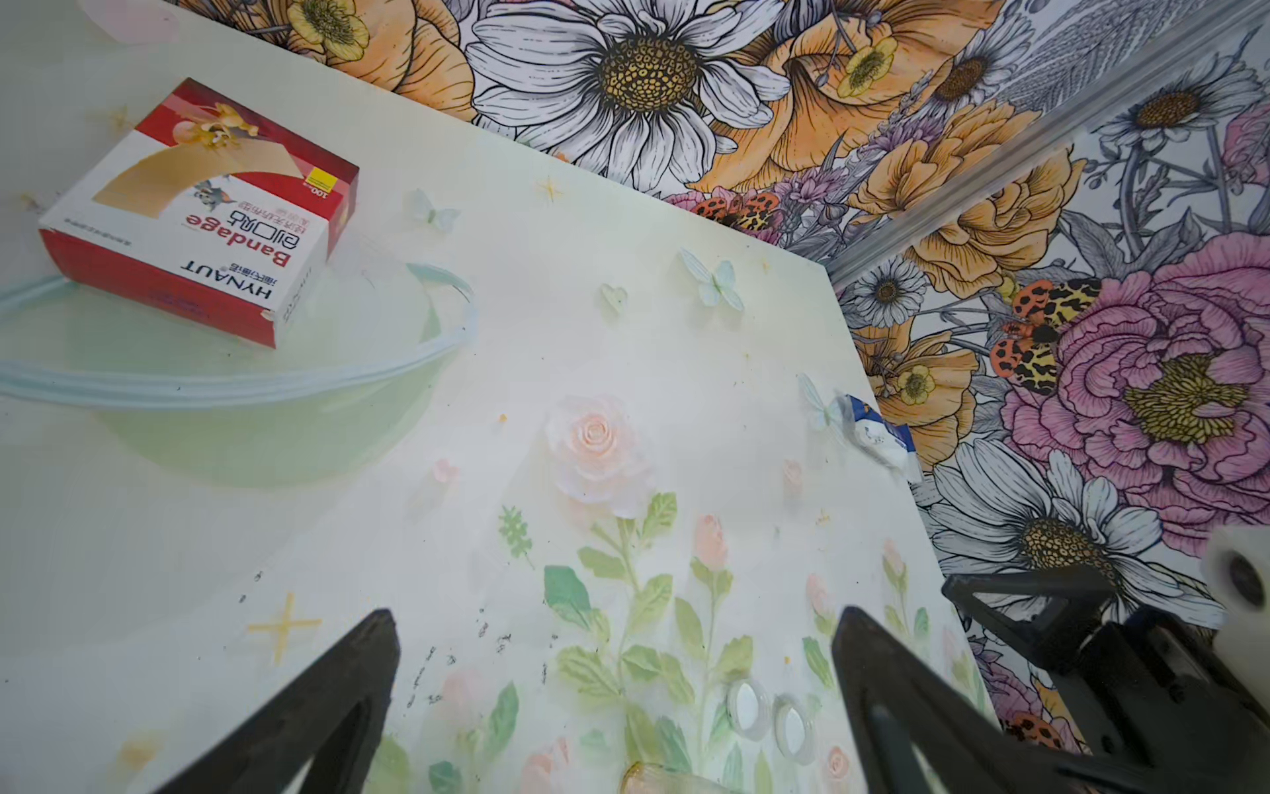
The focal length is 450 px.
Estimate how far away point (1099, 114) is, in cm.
60.1
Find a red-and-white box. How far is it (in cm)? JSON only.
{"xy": [200, 224], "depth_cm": 25.7}
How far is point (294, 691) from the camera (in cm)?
7.2
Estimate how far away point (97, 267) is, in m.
0.24
